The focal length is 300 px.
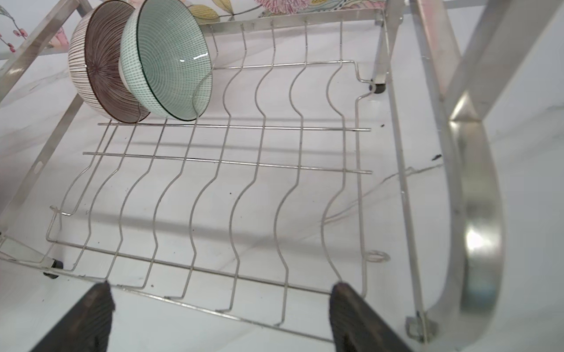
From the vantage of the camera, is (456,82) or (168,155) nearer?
(456,82)

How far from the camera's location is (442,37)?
15.8 centimetres

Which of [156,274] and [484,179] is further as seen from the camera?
[156,274]

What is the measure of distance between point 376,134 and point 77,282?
1.057 ft

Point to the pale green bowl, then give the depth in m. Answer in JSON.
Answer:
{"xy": [171, 55], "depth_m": 0.287}

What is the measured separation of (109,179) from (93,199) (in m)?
0.027

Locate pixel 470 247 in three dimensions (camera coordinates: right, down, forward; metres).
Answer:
(0.063, 0.022, 0.125)

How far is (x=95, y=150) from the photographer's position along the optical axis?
340mm

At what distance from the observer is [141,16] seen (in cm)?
22.5

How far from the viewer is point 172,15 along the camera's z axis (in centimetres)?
26.2

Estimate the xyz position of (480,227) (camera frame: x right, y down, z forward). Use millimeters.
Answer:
(66, 15, 124)

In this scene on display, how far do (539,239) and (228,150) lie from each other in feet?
0.834

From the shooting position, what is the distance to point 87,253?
10.92 inches

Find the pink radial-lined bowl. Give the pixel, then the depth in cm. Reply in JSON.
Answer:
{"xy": [102, 64], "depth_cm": 22.9}

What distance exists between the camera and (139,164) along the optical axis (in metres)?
0.323

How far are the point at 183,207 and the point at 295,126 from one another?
14.4cm

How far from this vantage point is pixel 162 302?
0.258 metres

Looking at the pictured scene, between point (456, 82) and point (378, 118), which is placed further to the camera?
point (378, 118)

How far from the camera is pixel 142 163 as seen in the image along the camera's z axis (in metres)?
0.323
